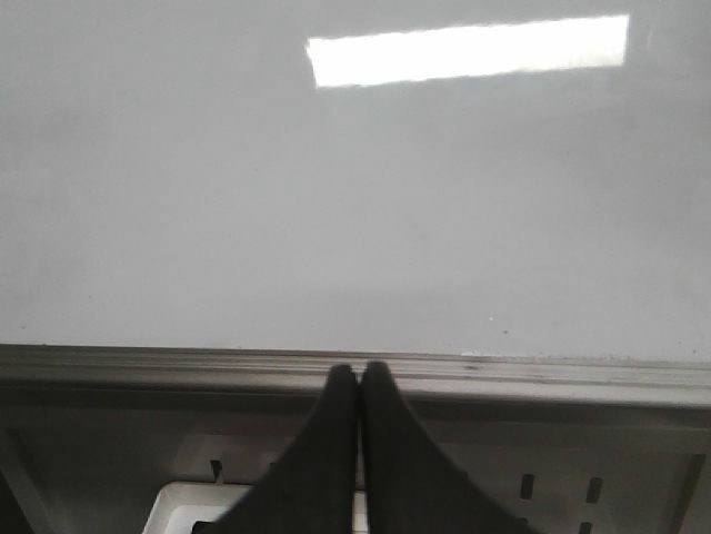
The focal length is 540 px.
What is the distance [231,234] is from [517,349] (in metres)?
0.150

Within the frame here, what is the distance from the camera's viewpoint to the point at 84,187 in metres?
0.289

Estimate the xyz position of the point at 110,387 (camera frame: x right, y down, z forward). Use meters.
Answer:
(-0.122, 0.064, 0.267)

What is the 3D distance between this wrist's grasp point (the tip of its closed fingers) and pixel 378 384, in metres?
0.018

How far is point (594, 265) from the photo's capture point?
25.1 centimetres

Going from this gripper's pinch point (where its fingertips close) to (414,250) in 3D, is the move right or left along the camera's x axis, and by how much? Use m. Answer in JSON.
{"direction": "right", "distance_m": 0.026}

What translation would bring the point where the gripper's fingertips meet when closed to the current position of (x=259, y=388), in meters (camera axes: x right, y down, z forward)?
(-0.048, 0.031, 0.141)

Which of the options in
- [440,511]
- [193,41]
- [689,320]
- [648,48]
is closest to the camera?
[440,511]

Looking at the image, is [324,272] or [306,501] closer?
[306,501]

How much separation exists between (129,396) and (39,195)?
0.387 feet

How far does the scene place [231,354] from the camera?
265mm

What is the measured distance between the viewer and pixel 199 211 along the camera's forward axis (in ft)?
0.918

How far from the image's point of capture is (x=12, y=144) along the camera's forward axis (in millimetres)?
298

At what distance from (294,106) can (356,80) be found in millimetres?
34

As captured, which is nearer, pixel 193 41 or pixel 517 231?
pixel 517 231

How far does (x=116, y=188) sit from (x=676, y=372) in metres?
0.283

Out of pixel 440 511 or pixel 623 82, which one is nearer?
pixel 440 511

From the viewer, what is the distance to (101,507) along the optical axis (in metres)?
0.402

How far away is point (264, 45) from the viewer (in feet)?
0.949

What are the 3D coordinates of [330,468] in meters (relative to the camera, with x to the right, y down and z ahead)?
(-0.004, 0.029, 0.075)

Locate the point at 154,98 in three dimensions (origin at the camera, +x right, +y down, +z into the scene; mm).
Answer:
(-109, -84, 292)

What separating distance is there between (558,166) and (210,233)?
0.572 feet

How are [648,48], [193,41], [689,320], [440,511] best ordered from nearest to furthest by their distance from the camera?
1. [440,511]
2. [689,320]
3. [648,48]
4. [193,41]

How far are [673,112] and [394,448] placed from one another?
246 millimetres

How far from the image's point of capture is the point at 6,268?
28.8cm

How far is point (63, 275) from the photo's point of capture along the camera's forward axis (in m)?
0.283

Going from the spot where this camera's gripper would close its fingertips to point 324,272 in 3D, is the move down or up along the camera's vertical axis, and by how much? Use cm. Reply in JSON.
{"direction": "up", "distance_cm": 2.4}
